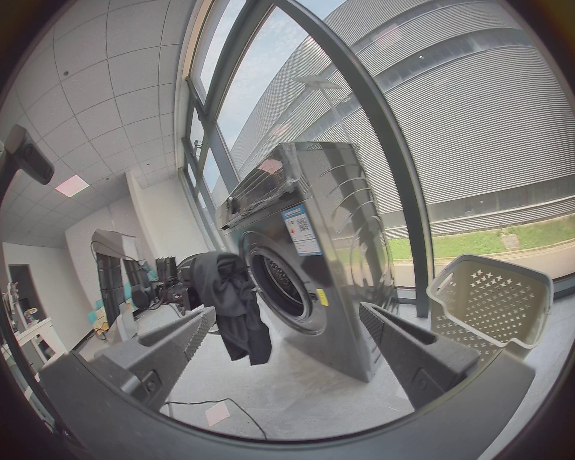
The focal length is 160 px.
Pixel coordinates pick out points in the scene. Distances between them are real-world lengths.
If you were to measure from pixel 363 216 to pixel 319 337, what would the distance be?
443 mm

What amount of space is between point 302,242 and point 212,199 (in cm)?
303.0

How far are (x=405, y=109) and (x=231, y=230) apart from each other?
85.7 cm

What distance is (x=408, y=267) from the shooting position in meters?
0.68

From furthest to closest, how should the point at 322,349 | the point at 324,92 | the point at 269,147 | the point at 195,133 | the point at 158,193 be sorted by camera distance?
the point at 158,193 → the point at 195,133 → the point at 269,147 → the point at 324,92 → the point at 322,349

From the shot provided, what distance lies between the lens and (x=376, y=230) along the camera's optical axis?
495mm

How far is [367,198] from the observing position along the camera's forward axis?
47.9 cm

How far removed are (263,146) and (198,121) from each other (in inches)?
68.43

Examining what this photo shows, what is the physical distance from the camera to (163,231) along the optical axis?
3.59 meters

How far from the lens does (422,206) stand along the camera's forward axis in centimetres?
46.6

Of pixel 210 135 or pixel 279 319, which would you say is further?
pixel 210 135

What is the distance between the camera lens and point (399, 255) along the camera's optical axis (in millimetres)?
682

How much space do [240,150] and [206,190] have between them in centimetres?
183.8

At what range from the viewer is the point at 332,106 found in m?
0.64

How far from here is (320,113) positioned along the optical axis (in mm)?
707

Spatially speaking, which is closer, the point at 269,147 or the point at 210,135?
the point at 269,147

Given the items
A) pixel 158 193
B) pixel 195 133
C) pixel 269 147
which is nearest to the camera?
pixel 269 147

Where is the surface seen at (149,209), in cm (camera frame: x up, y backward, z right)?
(54.4, -341.0, -378.1)

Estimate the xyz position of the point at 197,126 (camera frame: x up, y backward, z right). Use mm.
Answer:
(1672, -2033, -1461)

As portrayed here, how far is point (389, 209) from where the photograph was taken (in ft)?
2.10

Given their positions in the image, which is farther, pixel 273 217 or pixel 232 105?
pixel 232 105

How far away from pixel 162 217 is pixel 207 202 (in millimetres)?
2020

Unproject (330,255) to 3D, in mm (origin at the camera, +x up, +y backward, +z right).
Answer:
(-55, -317, 90)
